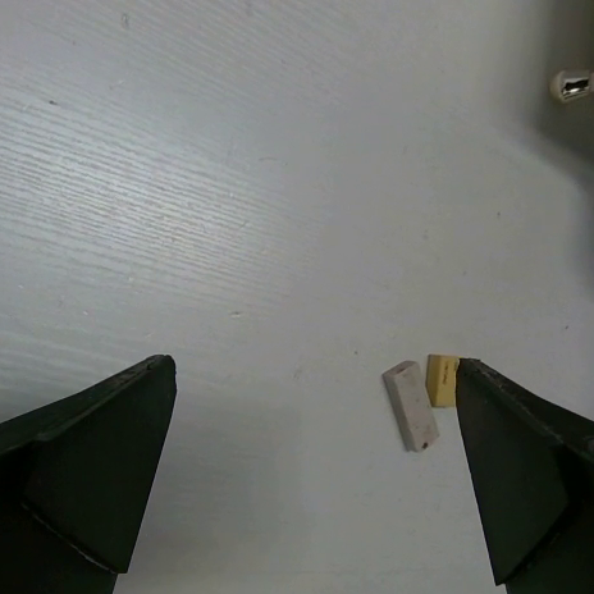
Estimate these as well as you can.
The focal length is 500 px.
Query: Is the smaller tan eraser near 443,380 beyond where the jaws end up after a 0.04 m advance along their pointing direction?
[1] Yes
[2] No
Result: [1] Yes
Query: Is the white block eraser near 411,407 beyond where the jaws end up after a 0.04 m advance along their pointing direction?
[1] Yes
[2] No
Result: [1] Yes
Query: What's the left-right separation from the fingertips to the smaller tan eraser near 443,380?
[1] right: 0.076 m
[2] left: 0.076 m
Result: [1] right: 0.076 m
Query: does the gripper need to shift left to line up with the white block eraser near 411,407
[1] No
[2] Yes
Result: [1] No
